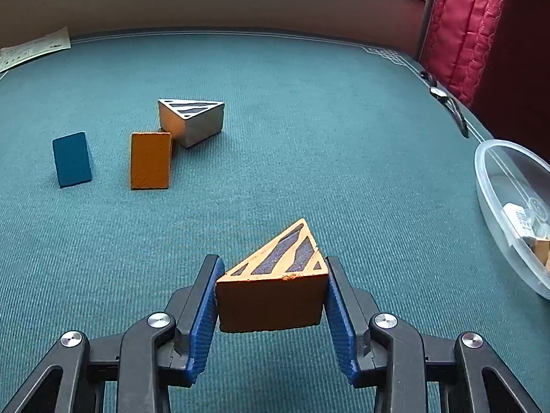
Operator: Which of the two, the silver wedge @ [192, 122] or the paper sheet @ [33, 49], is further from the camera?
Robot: The paper sheet
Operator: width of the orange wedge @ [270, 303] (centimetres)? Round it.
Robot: 4 cm
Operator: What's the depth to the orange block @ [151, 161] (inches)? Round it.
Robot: 8 in
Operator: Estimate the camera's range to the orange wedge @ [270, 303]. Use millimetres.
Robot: 104 mm
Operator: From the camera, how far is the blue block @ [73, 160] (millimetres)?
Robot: 198 mm
